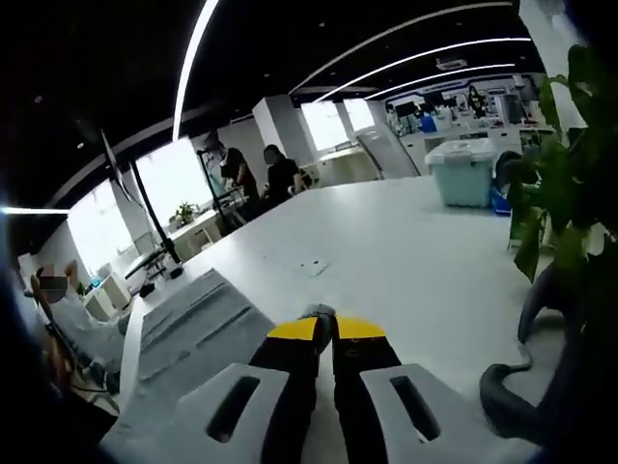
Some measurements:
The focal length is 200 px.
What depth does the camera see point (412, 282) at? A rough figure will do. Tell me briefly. About 28 cm from the camera.
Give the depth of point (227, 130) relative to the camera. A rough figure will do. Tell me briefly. Around 424 cm.
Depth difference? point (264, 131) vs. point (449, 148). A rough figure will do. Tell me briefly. Looks like 389 cm.
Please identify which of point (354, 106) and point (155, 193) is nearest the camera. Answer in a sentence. Point (155, 193) is nearer the lens.
